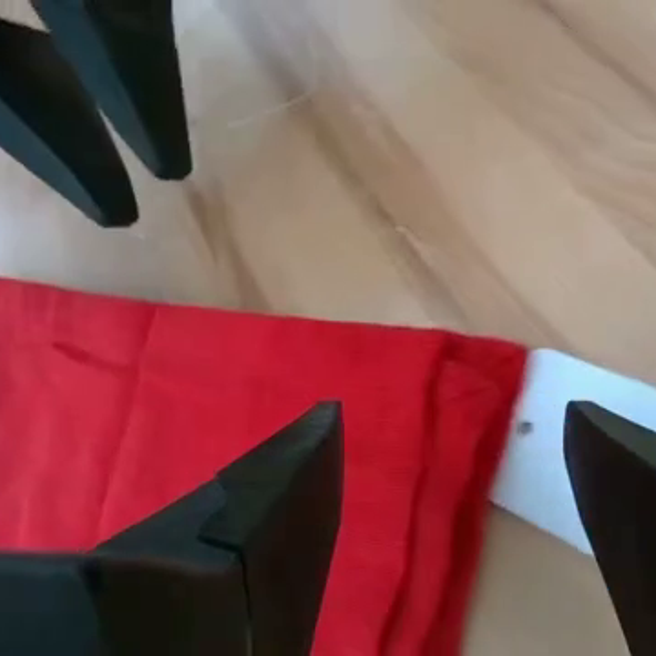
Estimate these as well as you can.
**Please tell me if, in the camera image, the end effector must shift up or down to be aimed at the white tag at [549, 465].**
Go down to aim at the white tag at [549, 465].

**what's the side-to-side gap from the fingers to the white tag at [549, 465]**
It's 20 mm to the right.

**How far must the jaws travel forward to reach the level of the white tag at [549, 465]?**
The white tag at [549, 465] is 10 mm ahead.

